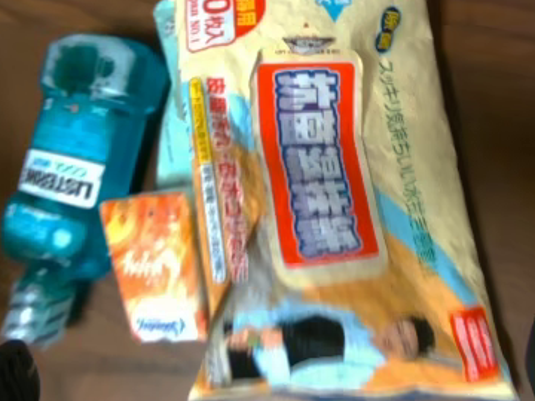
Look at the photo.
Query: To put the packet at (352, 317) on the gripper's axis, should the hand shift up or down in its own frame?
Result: down
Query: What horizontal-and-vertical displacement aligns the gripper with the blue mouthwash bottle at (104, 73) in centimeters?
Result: 8.8 to the left, 2.4 up
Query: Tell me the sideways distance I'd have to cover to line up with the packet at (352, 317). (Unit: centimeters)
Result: 3.2 to the right
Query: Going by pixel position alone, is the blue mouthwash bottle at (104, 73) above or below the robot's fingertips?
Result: above
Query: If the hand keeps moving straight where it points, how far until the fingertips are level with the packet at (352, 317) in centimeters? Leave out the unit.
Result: 7.5
